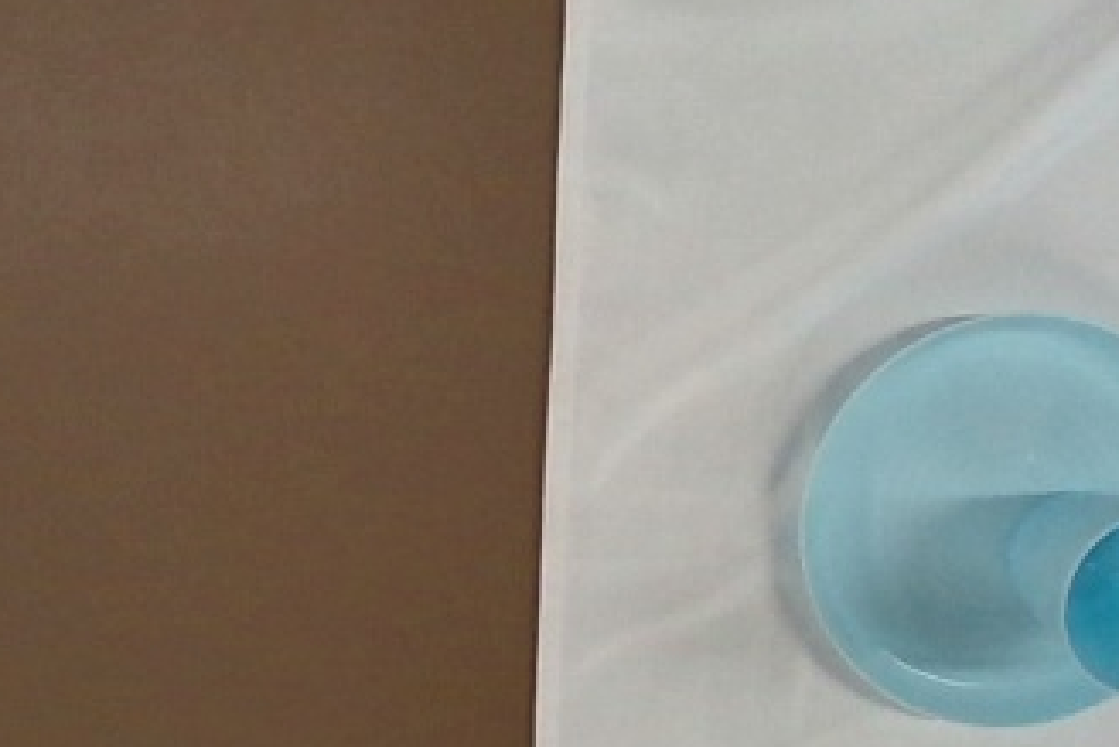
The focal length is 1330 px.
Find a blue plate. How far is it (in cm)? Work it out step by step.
Location: (987, 414)
Edges: (881, 689), (1118, 335)
Apparent span = √((1118 − 881)² + (689 − 335)²) = 426 px
Physical span ≈ 18.6 cm
Depth = focal length × physical span / apparent span = 1330 × 18.6 / 426 = 58.1 cm
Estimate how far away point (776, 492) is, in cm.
59.0
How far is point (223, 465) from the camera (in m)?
0.598
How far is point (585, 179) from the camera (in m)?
0.569
